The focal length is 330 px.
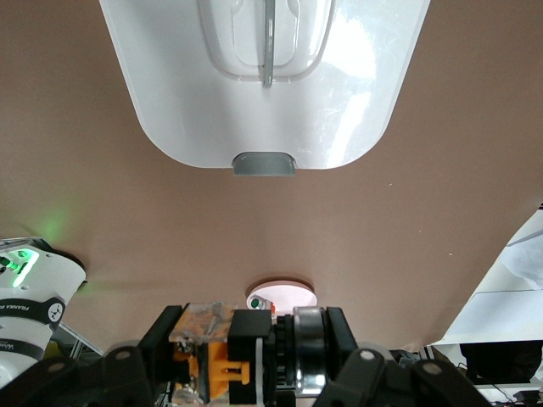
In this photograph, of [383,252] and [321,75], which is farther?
[383,252]

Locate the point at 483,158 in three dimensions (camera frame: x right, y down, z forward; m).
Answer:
(0.346, -0.080, 0.539)

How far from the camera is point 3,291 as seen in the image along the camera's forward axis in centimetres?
65.2

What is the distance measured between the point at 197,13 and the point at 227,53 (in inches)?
1.37

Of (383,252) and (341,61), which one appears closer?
(341,61)

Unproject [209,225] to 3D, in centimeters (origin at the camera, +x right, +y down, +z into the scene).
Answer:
(-12.7, 3.5, 64.9)

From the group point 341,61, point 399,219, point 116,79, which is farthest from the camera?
point 399,219

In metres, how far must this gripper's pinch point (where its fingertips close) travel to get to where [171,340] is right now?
0.046

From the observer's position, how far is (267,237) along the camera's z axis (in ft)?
2.245

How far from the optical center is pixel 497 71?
43.0 cm

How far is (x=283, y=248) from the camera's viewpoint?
71.4 cm

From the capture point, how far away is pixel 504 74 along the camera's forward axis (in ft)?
1.419

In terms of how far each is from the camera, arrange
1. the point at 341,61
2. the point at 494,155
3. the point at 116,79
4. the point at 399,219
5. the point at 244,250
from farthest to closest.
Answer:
the point at 244,250 → the point at 399,219 → the point at 494,155 → the point at 116,79 → the point at 341,61

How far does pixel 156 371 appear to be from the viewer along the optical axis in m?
0.122

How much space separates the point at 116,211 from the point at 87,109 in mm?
216

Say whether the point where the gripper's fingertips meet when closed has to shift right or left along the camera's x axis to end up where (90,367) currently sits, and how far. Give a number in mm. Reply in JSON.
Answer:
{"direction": "left", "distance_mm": 53}

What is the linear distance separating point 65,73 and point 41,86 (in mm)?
43

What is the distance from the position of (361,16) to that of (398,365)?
0.234 m

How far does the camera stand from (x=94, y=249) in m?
0.703

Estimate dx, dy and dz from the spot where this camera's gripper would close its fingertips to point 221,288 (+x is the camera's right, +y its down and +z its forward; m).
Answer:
(-0.123, 0.145, 0.672)

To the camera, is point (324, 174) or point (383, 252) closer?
point (324, 174)

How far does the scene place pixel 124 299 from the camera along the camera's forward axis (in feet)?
2.863

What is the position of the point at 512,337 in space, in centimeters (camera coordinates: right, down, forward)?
(83.9, 46.2, 115.1)

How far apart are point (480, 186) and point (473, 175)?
0.115 feet

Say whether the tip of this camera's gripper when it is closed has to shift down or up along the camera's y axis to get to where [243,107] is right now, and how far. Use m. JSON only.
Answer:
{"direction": "up", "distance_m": 0.151}

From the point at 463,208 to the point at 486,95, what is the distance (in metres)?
0.246

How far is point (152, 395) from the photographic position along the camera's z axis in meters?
0.089
